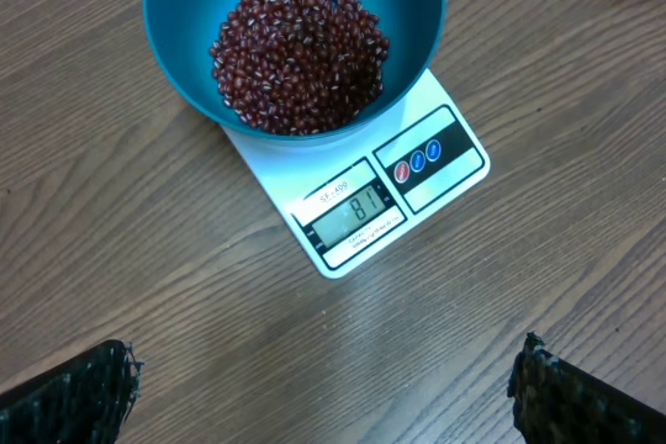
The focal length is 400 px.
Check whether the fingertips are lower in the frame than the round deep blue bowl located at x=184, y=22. Yep
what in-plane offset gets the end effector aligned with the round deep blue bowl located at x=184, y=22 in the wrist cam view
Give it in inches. 3.5in left and 3.0in up
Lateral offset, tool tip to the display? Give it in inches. 1.0in right
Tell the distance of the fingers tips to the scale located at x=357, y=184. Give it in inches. 8.1in
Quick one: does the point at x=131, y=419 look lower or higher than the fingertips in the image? Lower
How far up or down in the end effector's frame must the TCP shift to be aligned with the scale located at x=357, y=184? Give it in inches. 1.2in down
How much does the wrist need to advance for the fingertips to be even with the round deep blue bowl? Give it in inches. 8.3in
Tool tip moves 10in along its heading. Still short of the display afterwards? Nope
